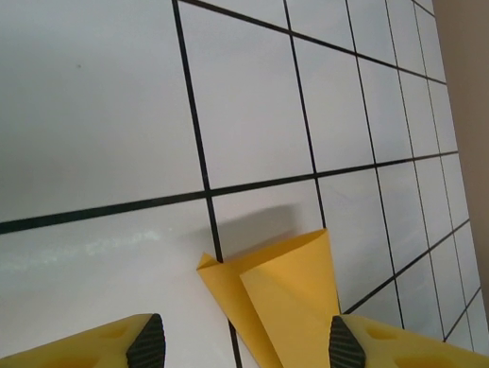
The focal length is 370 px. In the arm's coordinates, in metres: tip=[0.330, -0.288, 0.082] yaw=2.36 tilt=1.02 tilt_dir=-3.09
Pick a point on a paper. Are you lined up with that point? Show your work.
Paper: at (276, 292)
Spot straight below the gripper: (107, 313)
Error right in the image ~ 0.074 m
Error up in the image ~ 0.007 m
Image right, in the arm's axes = (cos(yaw), sin(yaw)) = (cos(2.36), sin(2.36)) = (-0.710, 0.704)
Image up, in the arm's axes = (-sin(yaw), cos(yaw)) = (-0.704, -0.710)
Move = error right * image right + error up * image up = 0.074 * (-0.710, 0.704) + 0.007 * (-0.704, -0.710) = (-0.057, 0.047) m
Target = tip + move = (0.330, -0.288) + (-0.057, 0.047) = (0.273, -0.241) m
Distance to move = sqrt((-0.057)**2 + 0.047**2) = 0.074 m
Lined up (within 0.02 m)? 0.074 >= 0.02, so no
